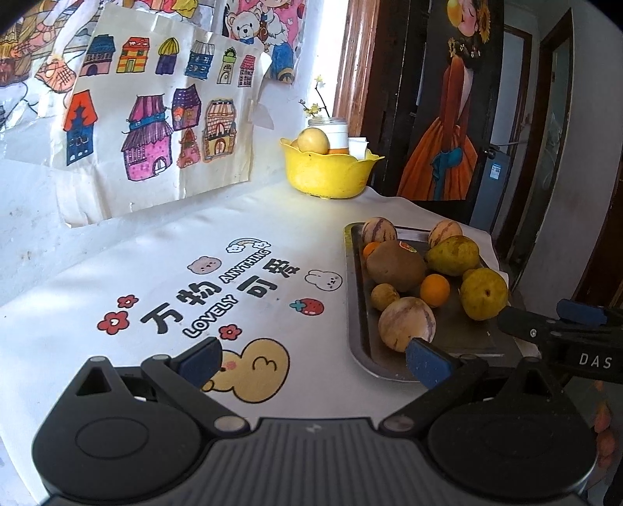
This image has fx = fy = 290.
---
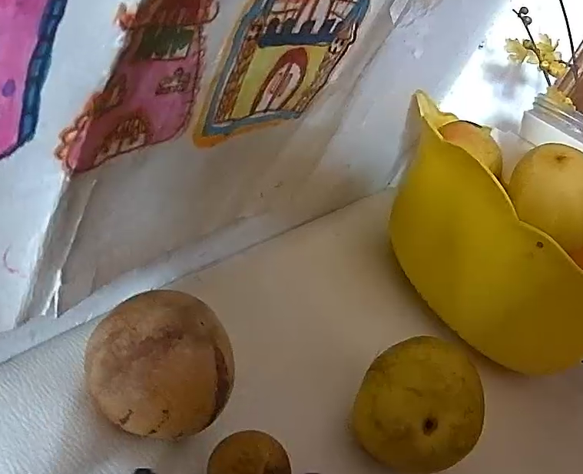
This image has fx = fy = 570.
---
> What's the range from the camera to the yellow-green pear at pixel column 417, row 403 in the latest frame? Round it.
The depth is 0.20 m.
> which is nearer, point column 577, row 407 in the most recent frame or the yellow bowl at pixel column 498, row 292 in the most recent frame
The yellow bowl at pixel column 498, row 292 in the most recent frame is closer to the camera.
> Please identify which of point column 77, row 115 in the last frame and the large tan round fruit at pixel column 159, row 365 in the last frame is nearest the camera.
I'd say point column 77, row 115 in the last frame.
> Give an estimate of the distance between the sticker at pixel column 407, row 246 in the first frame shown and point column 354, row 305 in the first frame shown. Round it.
~0.09 m
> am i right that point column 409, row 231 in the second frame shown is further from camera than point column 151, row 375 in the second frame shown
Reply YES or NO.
YES
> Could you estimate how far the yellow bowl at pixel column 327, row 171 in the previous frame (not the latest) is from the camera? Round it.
The yellow bowl at pixel column 327, row 171 in the previous frame (not the latest) sits about 0.50 m away.
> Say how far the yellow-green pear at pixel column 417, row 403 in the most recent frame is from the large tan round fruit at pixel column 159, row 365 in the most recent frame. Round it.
It's about 0.10 m.
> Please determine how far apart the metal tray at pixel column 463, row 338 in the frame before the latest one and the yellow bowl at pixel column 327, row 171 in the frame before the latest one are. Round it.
It comes to 0.37 m.
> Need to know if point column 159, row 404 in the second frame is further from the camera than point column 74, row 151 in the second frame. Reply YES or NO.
YES
